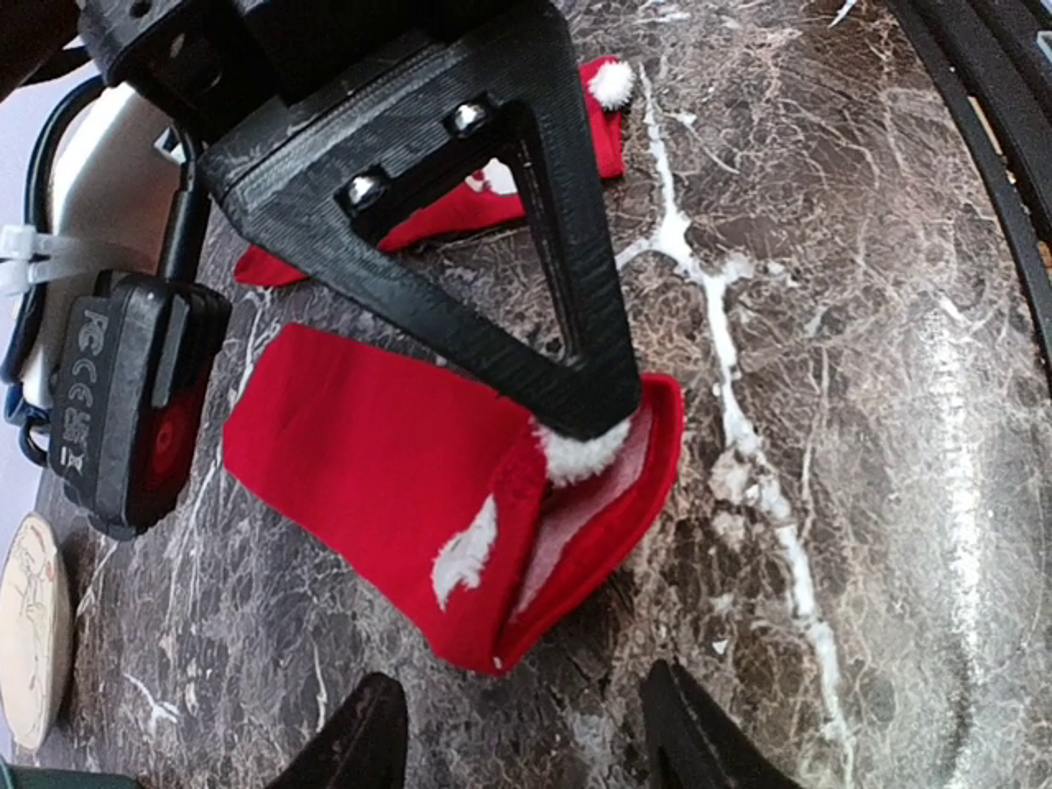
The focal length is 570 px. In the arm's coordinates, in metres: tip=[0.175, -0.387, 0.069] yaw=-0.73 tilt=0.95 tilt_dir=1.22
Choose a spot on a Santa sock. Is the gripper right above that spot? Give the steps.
Santa sock: pixel (487, 521)
Spot straight below the gripper: (626, 670)
Gap right in the picture ≈ -0.016 m
Gap up in the picture ≈ 0.036 m
Picture right, in the arm's axes = (cos(yaw), sin(yaw)) = (cos(-0.73), sin(-0.73)) = (0.745, -0.667)
Picture up, in the arm's axes = (-sin(yaw), cos(yaw)) = (0.667, 0.745)
Move = gap right · picture right + gap up · picture up = -0.016 · (0.745, -0.667) + 0.036 · (0.667, 0.745) = (0.012, 0.037) m
Target = tip + move = (0.175, -0.387) + (0.012, 0.037) = (0.187, -0.350) m
Length of the move = √(0.012² + 0.037²) = 0.039 m
Lined up (within 0.02 m)? 0.039 ≥ 0.02, so no
